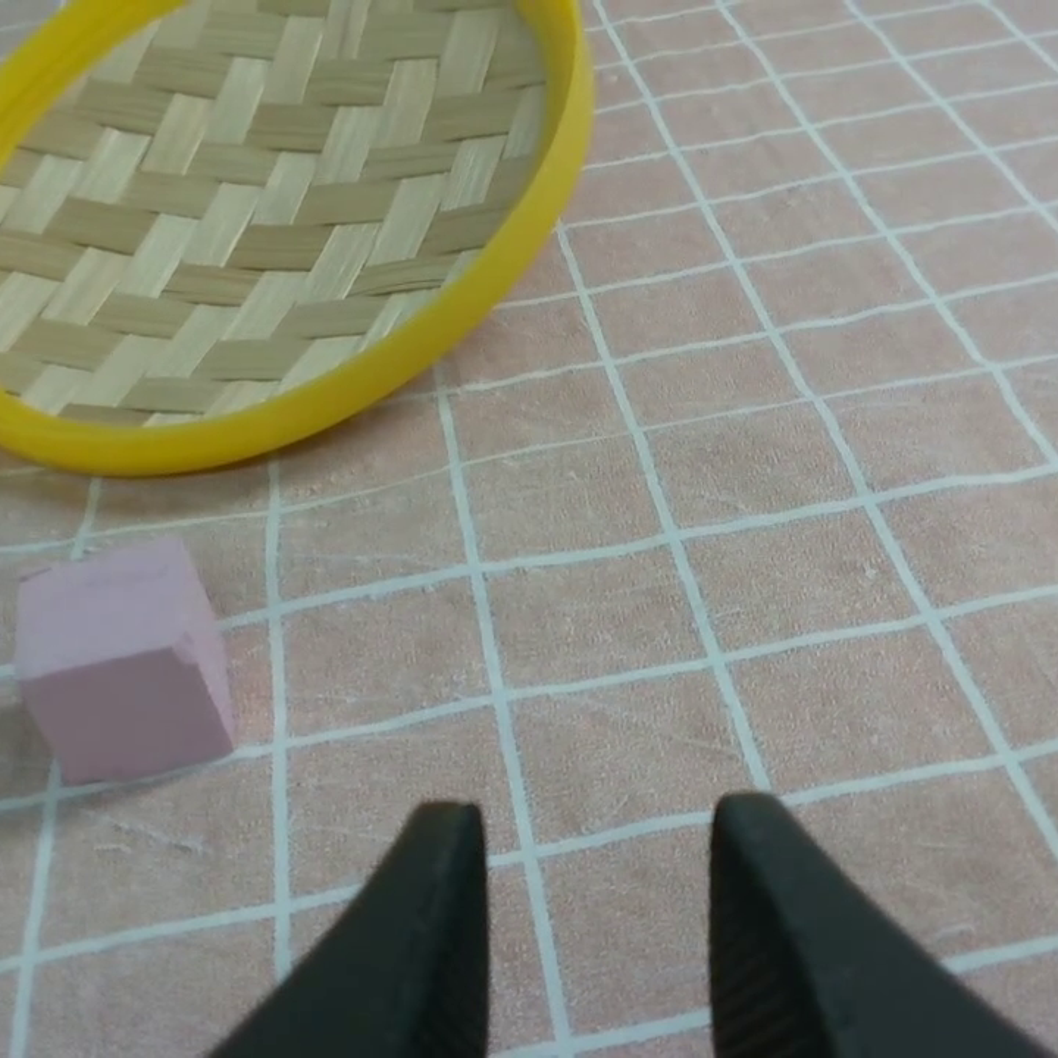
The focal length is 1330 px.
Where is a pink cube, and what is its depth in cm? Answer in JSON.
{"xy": [116, 622], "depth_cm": 26.9}
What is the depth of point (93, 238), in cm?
43.1
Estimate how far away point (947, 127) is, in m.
0.460
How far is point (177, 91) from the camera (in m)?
0.453
